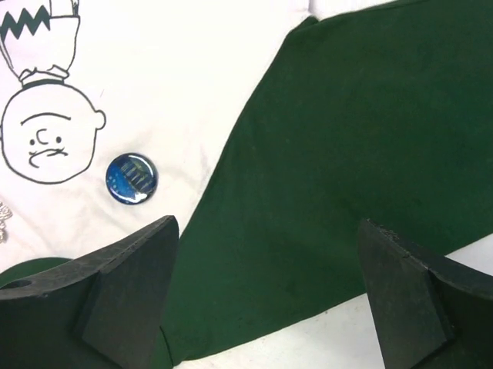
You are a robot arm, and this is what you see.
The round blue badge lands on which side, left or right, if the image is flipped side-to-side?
right

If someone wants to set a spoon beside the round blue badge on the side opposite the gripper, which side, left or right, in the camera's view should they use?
left

